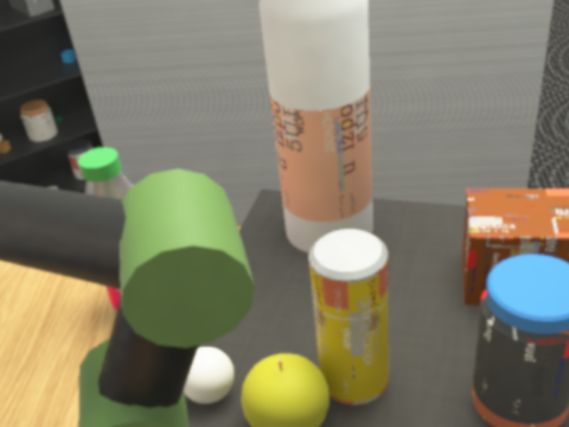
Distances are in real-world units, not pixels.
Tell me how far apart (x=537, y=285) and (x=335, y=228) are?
9.69 inches

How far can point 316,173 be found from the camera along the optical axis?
63.1 centimetres

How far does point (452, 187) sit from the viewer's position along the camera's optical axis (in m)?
1.08

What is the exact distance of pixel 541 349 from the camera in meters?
0.44

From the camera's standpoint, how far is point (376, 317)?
48.2 cm

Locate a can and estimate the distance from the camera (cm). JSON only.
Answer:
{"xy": [351, 315], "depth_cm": 47.2}

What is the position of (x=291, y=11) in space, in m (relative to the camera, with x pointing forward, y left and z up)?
(0.553, -0.006, 0.154)

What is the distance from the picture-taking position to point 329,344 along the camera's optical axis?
0.50 metres

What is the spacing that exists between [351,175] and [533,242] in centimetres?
16.9

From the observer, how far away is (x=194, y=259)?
26.8 centimetres

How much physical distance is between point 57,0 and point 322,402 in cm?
172.3

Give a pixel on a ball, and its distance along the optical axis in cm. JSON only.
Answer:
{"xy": [209, 376], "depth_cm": 52.3}

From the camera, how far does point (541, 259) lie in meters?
0.47

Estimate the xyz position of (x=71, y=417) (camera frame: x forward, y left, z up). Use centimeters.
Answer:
(55.0, 16.7, -16.1)

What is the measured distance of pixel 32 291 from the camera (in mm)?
683

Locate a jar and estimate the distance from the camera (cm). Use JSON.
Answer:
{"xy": [530, 344], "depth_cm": 43.7}
